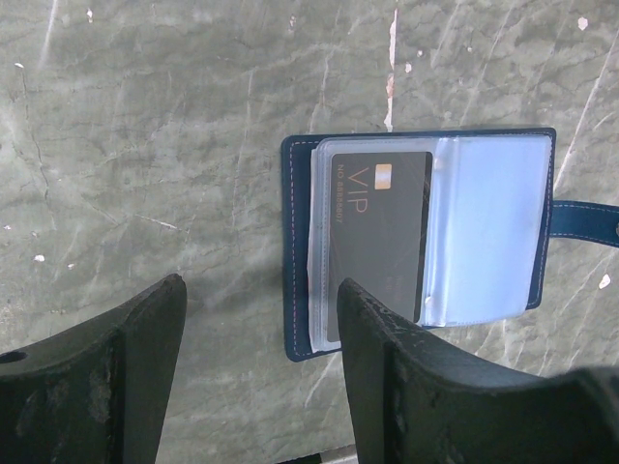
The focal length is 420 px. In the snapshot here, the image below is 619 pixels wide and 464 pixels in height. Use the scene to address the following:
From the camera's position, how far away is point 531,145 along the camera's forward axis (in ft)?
0.71

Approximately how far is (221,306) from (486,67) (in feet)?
0.57

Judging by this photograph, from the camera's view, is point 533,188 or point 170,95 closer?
point 170,95

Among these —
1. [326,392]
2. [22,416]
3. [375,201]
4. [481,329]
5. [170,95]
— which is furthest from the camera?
[481,329]

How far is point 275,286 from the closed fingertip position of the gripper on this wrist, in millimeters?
42

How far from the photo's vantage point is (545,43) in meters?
0.23

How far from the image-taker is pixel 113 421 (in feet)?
0.27

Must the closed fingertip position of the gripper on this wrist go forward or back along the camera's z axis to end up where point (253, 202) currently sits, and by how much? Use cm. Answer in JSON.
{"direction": "forward", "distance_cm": 3.0}

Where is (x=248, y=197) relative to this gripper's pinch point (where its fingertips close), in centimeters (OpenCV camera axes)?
(-0.9, -3.3, 2.8)

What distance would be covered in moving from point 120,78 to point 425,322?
179 mm

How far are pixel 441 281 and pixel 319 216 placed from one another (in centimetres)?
7.8

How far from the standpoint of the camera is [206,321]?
180mm

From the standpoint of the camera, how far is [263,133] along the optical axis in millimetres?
174

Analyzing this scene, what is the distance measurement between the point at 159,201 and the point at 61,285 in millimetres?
49

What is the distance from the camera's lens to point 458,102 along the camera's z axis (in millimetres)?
210

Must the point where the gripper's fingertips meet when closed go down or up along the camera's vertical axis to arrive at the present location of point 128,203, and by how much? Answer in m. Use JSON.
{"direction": "up", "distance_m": 0.030}

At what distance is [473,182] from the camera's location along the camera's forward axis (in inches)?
8.25

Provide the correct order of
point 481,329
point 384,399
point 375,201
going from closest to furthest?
1. point 384,399
2. point 375,201
3. point 481,329

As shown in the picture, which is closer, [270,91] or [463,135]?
[270,91]

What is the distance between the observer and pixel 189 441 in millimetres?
189

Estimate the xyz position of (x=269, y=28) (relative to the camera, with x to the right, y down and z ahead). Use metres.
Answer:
(-0.016, -0.082, 0.166)

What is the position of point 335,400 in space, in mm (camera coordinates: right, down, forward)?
(13, 88, 217)

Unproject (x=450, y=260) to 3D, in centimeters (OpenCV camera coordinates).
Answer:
(7.0, 1.4, 21.4)

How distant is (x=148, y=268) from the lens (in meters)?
0.17

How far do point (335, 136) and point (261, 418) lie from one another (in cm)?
13.8

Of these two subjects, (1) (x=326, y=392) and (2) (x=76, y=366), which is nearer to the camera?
(2) (x=76, y=366)

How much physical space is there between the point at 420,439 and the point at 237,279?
127 mm
